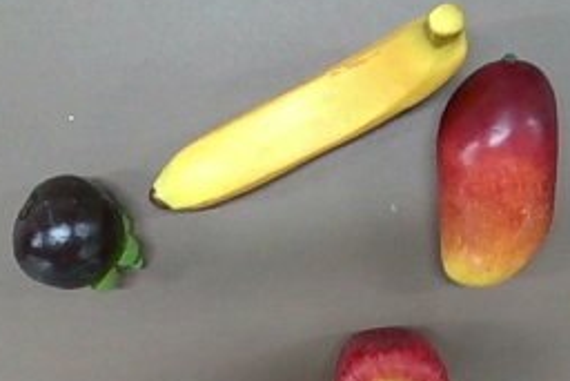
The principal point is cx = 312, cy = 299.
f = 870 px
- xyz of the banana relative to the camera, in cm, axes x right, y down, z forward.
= (-0.3, -9.7, 45.2)
